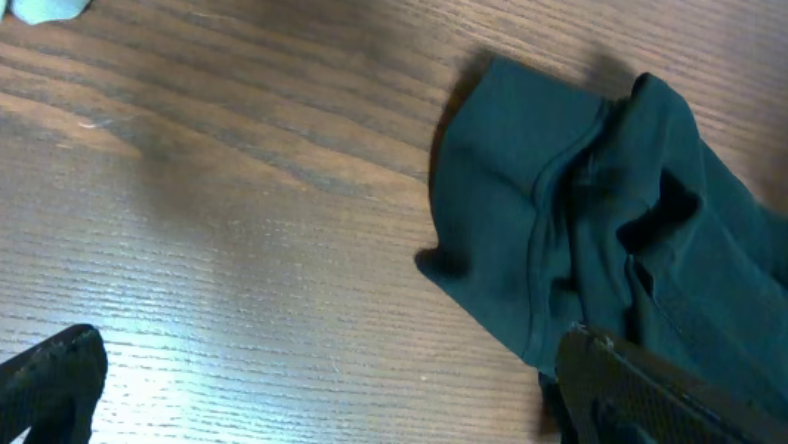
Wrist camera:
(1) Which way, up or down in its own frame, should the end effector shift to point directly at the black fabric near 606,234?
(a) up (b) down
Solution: (b) down
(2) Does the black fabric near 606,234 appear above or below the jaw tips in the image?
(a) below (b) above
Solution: (b) above
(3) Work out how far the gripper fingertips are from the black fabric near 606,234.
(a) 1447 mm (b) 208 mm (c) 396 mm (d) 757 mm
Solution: (b) 208 mm
